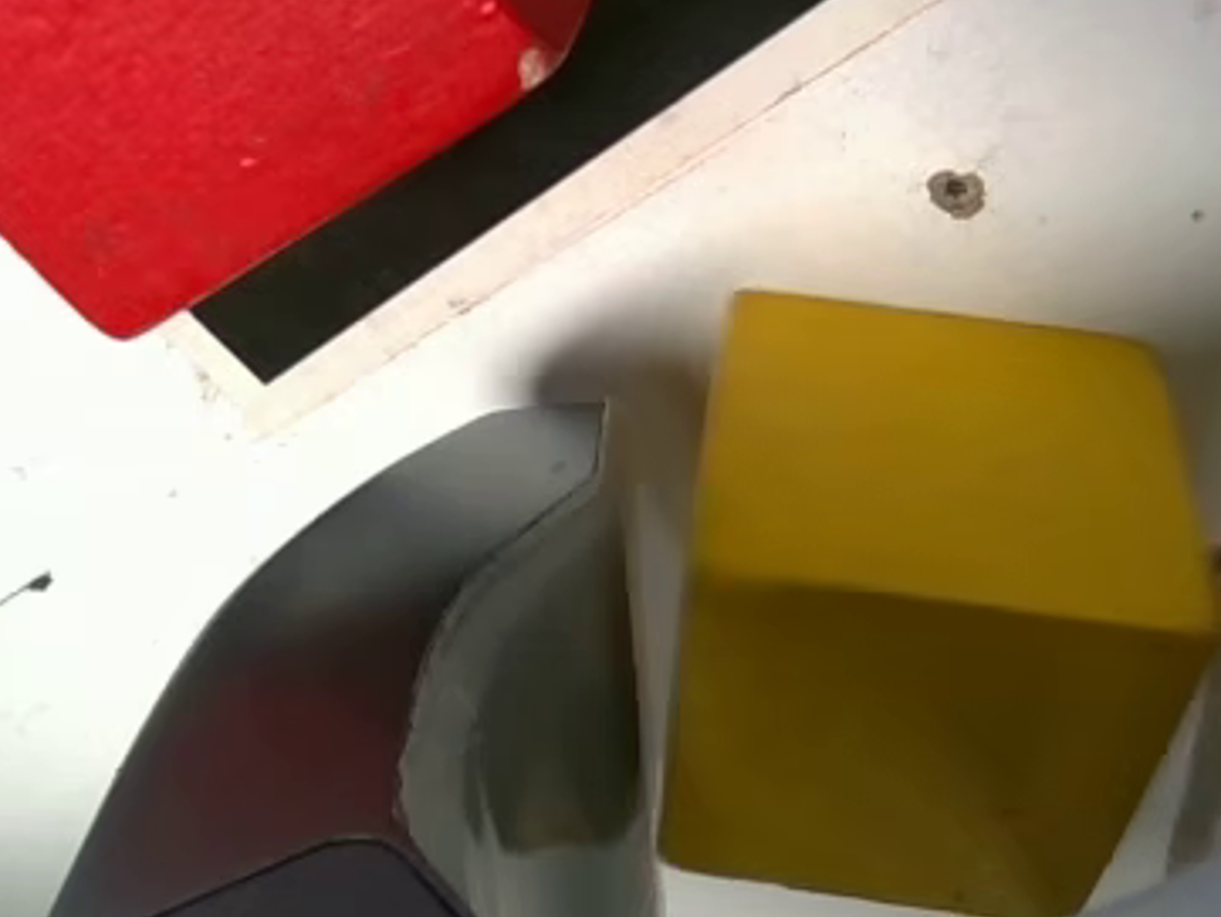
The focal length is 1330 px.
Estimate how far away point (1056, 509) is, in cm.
10.4
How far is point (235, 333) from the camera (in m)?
0.142
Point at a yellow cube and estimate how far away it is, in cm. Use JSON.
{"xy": [952, 604], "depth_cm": 9.7}
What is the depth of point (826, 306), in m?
0.126
